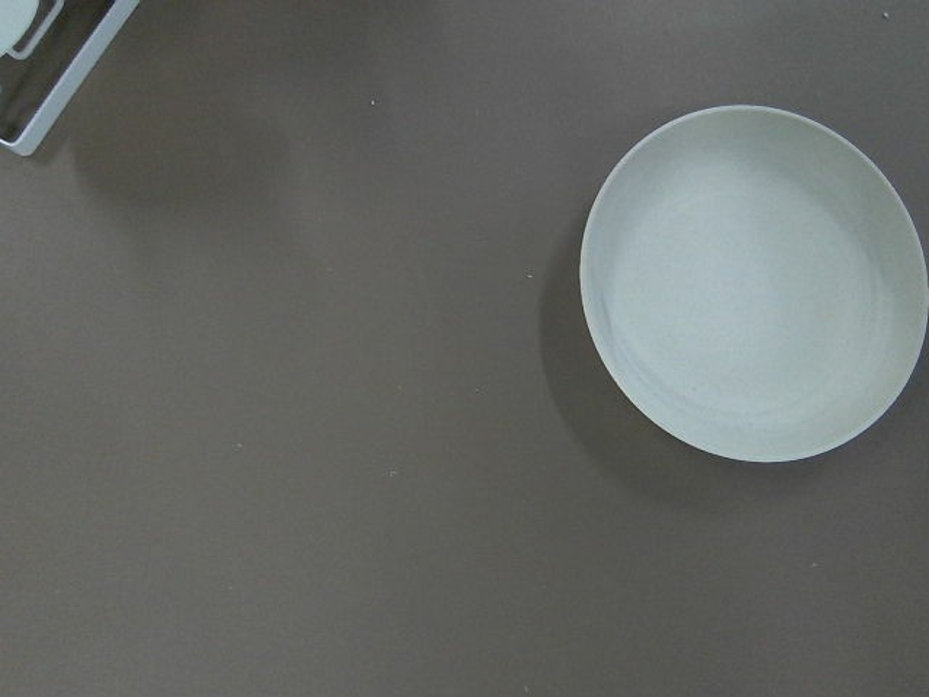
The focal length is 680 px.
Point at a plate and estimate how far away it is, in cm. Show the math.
Pixel: (755, 283)
Edge pixels: (625, 155), (883, 414)
Apparent span = √((883 − 625)² + (414 − 155)²) = 366 px
True span ≈ 20.5 cm
Distance = focal length × true span ÷ apparent span = 680 × 20.5 ÷ 366 = 38.1 cm
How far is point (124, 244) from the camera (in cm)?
36.0
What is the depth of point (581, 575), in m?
0.367
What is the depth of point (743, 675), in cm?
37.1
